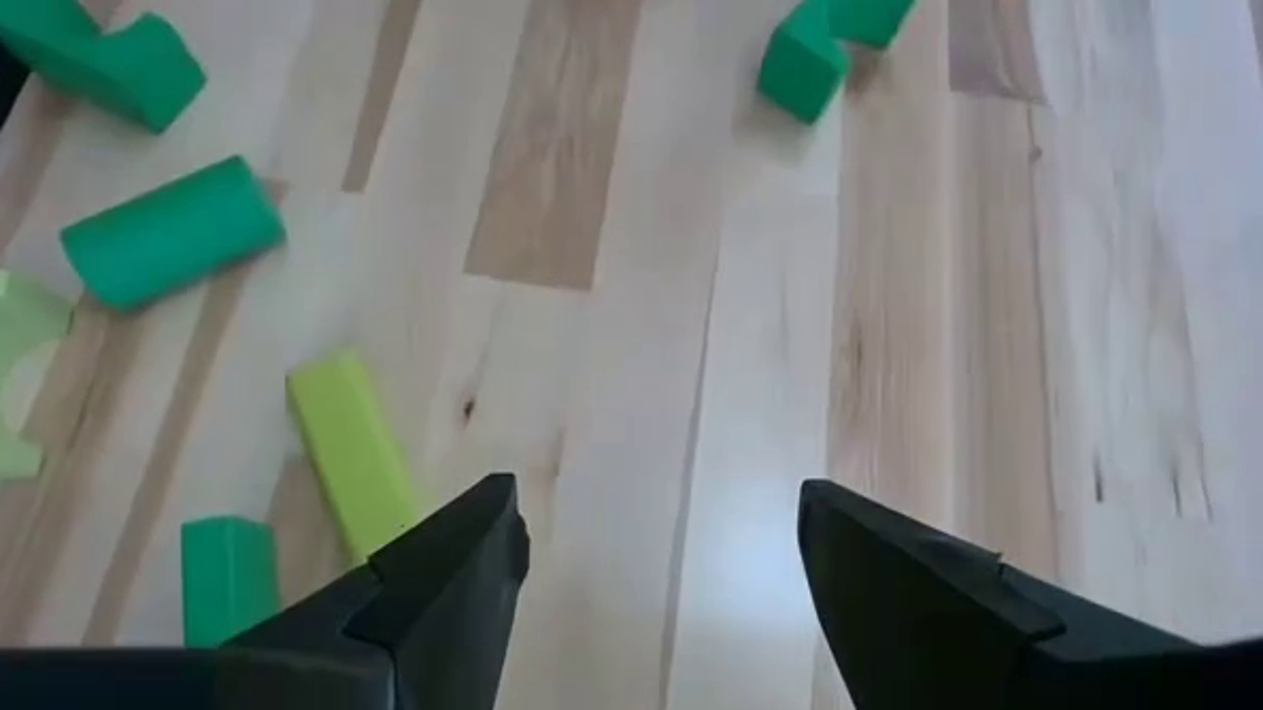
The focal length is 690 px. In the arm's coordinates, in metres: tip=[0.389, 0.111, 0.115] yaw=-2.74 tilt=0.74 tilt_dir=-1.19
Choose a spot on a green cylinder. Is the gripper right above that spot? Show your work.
Green cylinder: pixel (149, 245)
Spot straight below the gripper: (629, 581)
Offset right in the picture: about -0.155 m
Offset up in the picture: about 0.100 m
Picture right, in the arm's axes = (cos(yaw), sin(yaw)) = (cos(-2.74), sin(-2.74)) = (-0.920, -0.391)
Picture up, in the arm's axes = (-sin(yaw), cos(yaw)) = (0.391, -0.920)
Move = offset right * picture right + offset up * picture up = -0.155 * (-0.920, -0.391) + 0.100 * (0.391, -0.920) = (0.182, -0.031) m
Goal = tip + move = (0.389, 0.111) + (0.182, -0.031) = (0.571, 0.080) m
Length of the move = sqrt(0.182^2 + (-0.031)^2) = 0.185 m
Lined up (within 0.02 m)? 0.185 >= 0.02, so no
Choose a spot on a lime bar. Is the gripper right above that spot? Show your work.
Lime bar: pixel (343, 424)
Spot straight below the gripper: (629, 581)
Offset right in the picture: about -0.090 m
Offset up in the picture: about 0.045 m
Picture right, in the arm's axes = (cos(yaw), sin(yaw)) = (cos(-2.74), sin(-2.74)) = (-0.920, -0.391)
Picture up, in the arm's axes = (-sin(yaw), cos(yaw)) = (0.391, -0.920)
Move = offset right * picture right + offset up * picture up = -0.090 * (-0.920, -0.391) + 0.045 * (0.391, -0.920) = (0.100, -0.006) m
Goal = tip + move = (0.389, 0.111) + (0.100, -0.006) = (0.489, 0.105) m
Length of the move = sqrt(0.100^2 + (-0.006)^2) = 0.100 m
Lined up (within 0.02 m)? 0.100 >= 0.02, so no
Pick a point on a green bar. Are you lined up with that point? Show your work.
Green bar: pixel (230, 583)
Spot straight below the gripper: (629, 581)
Offset right in the picture: about -0.112 m
Offset up in the picture: about -0.005 m
Picture right, in the arm's axes = (cos(yaw), sin(yaw)) = (cos(-2.74), sin(-2.74)) = (-0.920, -0.391)
Picture up, in the arm's axes = (-sin(yaw), cos(yaw)) = (0.391, -0.920)
Move = offset right * picture right + offset up * picture up = -0.112 * (-0.920, -0.391) + (-0.005) * (0.391, -0.920) = (0.101, 0.048) m
Goal = tip + move = (0.389, 0.111) + (0.101, 0.048) = (0.490, 0.159) m
Length of the move = sqrt(0.101^2 + 0.048^2) = 0.112 m
Lined up (within 0.02 m)? 0.112 >= 0.02, so no
